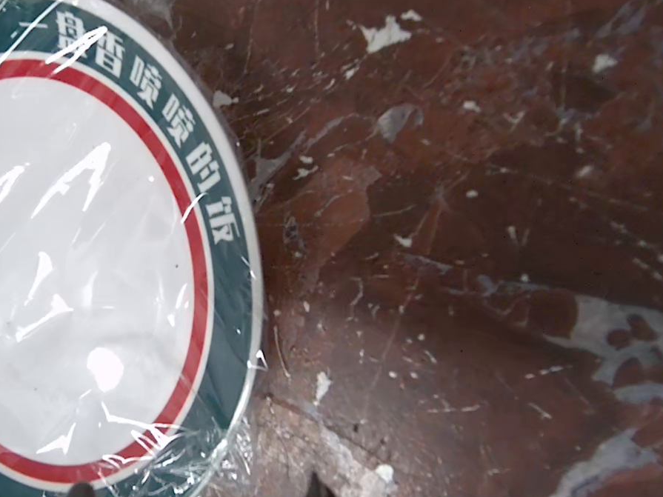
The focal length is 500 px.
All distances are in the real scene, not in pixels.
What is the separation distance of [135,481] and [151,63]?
0.126m

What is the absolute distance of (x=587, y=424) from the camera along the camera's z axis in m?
0.158

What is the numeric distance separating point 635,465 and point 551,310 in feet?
0.136

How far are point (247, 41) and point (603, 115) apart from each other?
96 millimetres

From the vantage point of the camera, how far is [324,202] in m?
0.156

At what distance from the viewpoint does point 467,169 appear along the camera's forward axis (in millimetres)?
151

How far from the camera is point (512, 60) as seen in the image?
0.481 feet

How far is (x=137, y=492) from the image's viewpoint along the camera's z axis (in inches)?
6.19

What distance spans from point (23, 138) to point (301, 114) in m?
0.100

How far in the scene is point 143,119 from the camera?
0.146 metres

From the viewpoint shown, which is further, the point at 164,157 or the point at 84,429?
the point at 84,429

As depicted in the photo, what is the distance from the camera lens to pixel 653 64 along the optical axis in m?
0.144

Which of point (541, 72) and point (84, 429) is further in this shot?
point (84, 429)

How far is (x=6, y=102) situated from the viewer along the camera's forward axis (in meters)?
0.155

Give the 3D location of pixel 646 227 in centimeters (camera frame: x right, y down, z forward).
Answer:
(7.4, -0.6, 15.0)

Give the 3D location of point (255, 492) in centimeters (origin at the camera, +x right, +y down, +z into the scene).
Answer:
(-2.7, 7.6, 17.2)

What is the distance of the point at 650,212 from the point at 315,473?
4.46 inches

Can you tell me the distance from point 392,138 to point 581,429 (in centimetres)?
8.7

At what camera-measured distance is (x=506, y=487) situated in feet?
0.532

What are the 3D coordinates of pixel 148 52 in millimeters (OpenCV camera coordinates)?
(-53, -53, 134)
